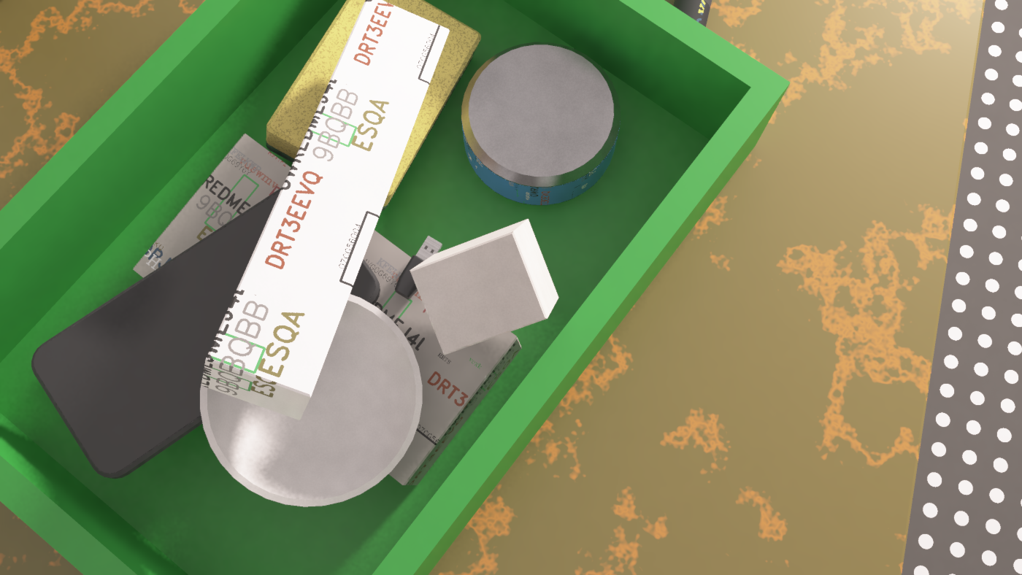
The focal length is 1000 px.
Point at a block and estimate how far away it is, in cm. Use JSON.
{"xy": [485, 287], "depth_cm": 42.9}
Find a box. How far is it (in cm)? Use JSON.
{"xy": [325, 214], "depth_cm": 43.0}
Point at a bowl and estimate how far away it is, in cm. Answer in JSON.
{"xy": [335, 423], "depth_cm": 47.3}
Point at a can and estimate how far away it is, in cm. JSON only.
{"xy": [540, 122], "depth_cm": 52.7}
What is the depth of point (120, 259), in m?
0.543
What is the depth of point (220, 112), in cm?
55.6
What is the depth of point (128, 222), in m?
0.547
